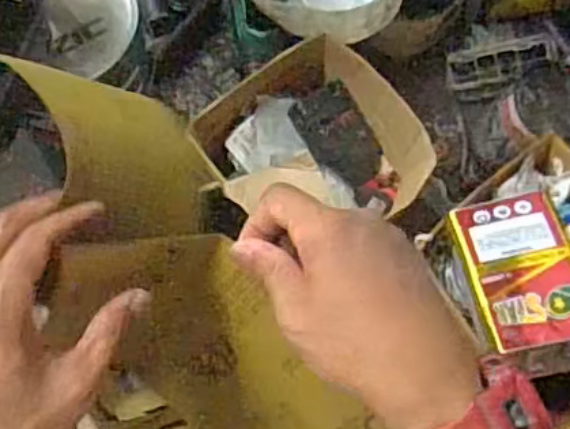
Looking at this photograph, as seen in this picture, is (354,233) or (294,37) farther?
(294,37)

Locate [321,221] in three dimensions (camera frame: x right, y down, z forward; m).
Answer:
(0.018, 0.003, 0.392)

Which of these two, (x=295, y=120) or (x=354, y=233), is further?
(x=295, y=120)

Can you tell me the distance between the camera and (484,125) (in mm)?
1549

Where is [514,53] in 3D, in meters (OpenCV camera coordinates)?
(0.445, -0.313, 1.513)

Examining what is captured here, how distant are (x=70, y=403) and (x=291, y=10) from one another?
112.0 centimetres

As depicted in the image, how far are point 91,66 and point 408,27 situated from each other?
66.7 cm

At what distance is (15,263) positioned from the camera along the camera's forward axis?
0.395 meters

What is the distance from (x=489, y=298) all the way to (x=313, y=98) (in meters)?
0.545

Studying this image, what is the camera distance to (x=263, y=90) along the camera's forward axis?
1464 millimetres

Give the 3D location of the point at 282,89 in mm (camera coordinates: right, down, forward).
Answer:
(-6, -242, 1480)

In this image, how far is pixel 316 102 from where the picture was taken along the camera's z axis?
1493 mm

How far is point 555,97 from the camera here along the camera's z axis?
1.386m

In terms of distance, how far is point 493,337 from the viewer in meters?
1.097

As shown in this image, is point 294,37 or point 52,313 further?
point 294,37

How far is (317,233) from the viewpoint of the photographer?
0.390 meters

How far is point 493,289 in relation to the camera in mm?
1156

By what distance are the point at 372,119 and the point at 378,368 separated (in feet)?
3.790

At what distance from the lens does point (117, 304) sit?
0.425 m

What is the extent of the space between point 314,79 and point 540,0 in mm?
473

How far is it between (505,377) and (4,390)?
0.242m
